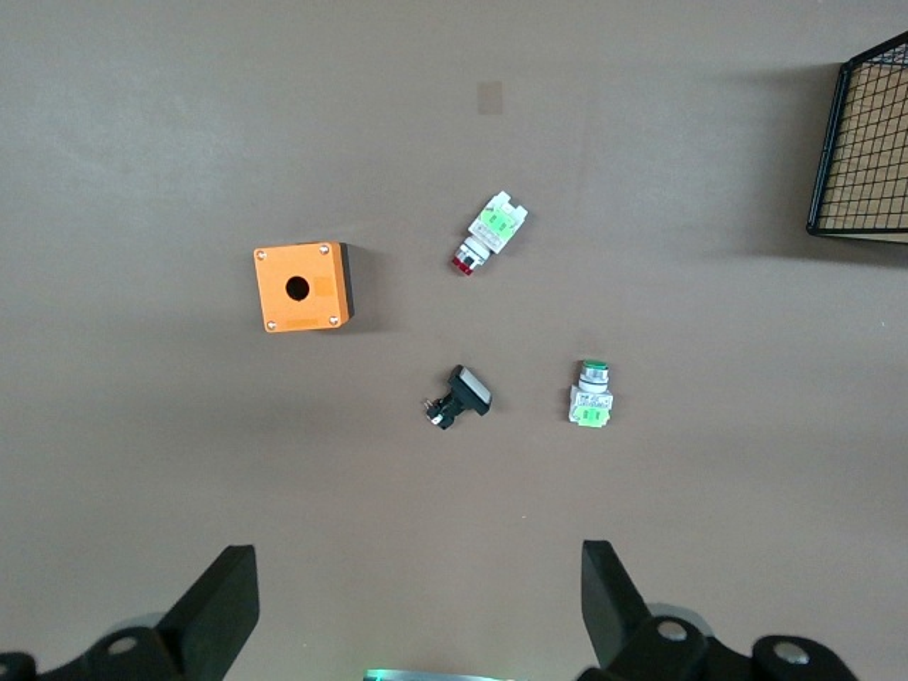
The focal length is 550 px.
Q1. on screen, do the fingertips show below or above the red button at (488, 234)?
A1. The fingertips appear below the red button at (488, 234) in the photo.

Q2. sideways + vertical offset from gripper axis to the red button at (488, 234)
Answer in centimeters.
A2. Move 3.8 centimeters right and 13.6 centimeters up.

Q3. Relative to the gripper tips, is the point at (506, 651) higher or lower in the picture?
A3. The point at (506, 651) is lower in the picture.

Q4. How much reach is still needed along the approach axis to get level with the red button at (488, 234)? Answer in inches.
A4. 14.4 inches ahead.

